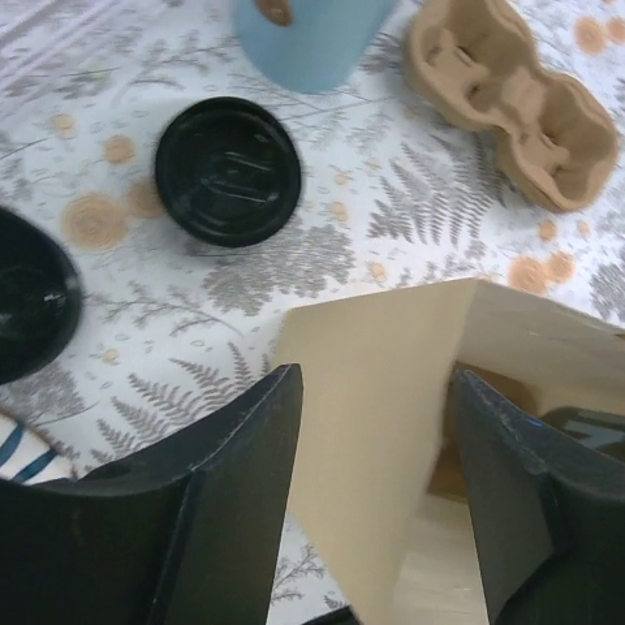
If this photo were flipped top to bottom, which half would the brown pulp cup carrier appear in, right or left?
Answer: right
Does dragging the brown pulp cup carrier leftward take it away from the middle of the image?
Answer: no
